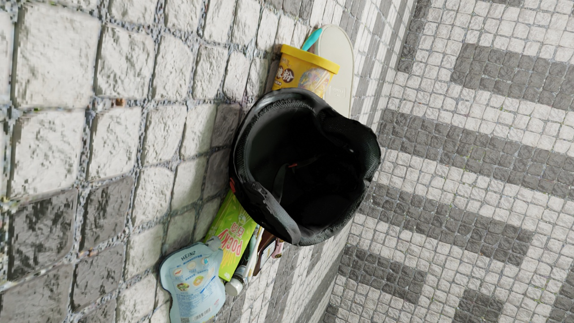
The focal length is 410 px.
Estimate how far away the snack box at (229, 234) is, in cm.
76.4
